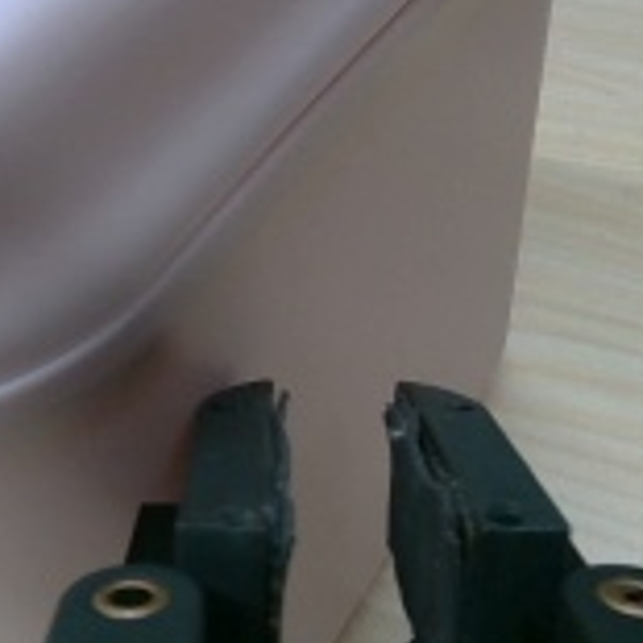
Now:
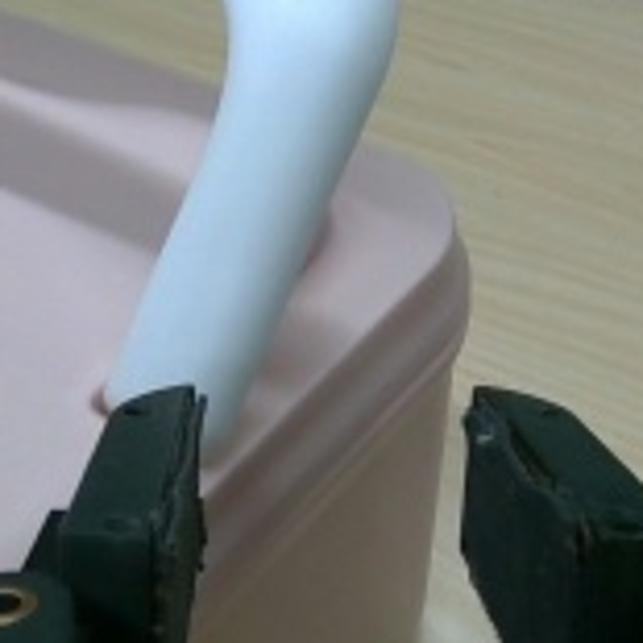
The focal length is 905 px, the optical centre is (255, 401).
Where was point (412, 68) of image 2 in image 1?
hidden
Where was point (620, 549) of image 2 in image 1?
on the gripper
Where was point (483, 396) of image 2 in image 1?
on the gripper
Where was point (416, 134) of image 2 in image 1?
hidden
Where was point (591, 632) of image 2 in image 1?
on the gripper
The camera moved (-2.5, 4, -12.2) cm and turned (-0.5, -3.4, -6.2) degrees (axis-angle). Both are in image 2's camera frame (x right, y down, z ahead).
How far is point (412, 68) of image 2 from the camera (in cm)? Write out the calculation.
In image 1: hidden, so can't triangulate
Estimated depth ≈ 47.1 cm
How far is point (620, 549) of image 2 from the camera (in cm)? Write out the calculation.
In image 1: it moves with the camera, so can't triangulate
Estimated depth ≈ 7.1 cm
